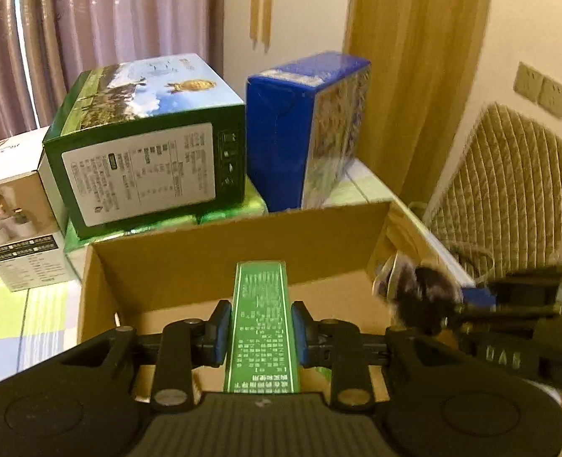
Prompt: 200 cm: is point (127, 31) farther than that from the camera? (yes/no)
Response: no

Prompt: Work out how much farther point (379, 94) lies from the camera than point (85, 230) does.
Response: 34 cm

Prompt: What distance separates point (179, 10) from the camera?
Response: 99 cm

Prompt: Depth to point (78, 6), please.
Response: 76 cm

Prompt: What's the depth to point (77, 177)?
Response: 26 cm

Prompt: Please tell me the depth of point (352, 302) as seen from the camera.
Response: 40 cm

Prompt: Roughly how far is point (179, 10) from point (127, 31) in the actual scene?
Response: 23 cm

